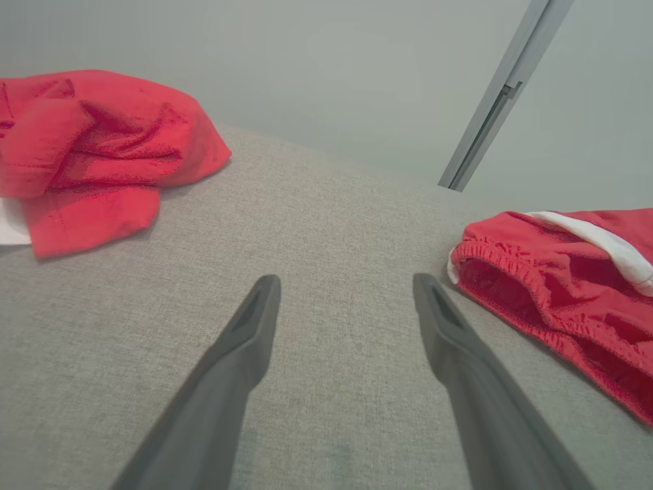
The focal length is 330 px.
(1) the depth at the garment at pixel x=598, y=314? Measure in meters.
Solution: Approximately 0.237 m.
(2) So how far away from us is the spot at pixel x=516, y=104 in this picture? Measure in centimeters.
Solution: Approximately 64.8 cm.
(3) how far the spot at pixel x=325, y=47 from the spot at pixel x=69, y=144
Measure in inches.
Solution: Approximately 20.3 in.
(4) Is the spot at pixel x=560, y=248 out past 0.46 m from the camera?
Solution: No.
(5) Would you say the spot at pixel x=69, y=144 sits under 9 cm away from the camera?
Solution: No.
